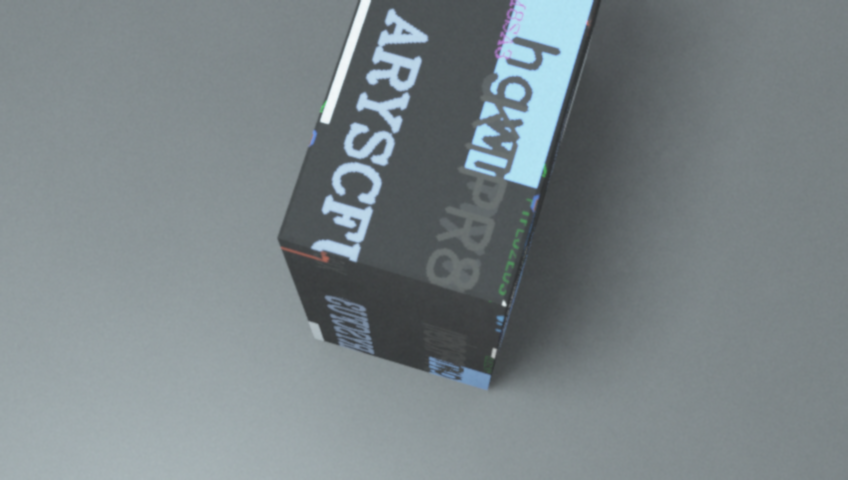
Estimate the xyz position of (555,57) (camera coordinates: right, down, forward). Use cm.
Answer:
(2.5, -3.4, 28.7)

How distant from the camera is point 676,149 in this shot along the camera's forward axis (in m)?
0.382

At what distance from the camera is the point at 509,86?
0.935ft

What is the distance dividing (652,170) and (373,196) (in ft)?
0.398

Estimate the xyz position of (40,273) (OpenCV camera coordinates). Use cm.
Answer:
(-9.4, 0.8, 37.5)

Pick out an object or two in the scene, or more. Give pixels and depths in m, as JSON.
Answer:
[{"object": "box", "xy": [432, 175], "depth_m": 0.281}]

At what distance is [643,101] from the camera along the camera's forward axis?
38.6cm

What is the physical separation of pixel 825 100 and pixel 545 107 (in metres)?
0.129

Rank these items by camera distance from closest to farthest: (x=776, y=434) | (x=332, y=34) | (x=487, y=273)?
(x=487, y=273), (x=776, y=434), (x=332, y=34)

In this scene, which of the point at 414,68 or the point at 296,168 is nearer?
the point at 414,68

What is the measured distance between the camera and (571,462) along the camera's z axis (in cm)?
36.2

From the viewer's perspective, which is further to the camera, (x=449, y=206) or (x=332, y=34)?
(x=332, y=34)

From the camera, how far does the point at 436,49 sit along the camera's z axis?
287mm

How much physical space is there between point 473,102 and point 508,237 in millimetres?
27

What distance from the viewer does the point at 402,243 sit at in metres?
0.277

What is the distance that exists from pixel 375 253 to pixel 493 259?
2.1 centimetres

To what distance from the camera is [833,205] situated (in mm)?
378

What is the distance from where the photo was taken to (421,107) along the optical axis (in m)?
0.284
